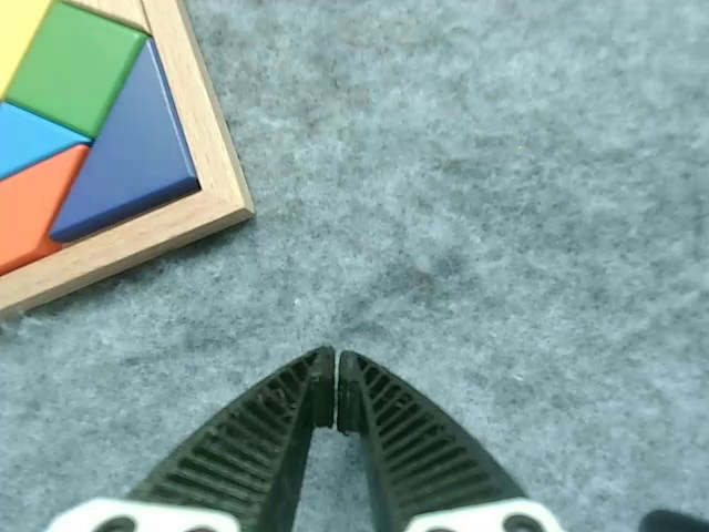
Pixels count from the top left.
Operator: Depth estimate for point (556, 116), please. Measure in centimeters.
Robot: 13.2 cm
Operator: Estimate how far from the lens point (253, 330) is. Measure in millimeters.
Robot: 137 mm
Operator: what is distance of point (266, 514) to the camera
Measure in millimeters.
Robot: 76 mm
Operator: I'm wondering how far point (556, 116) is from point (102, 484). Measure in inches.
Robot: 6.2 in
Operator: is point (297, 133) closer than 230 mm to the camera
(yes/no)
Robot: yes
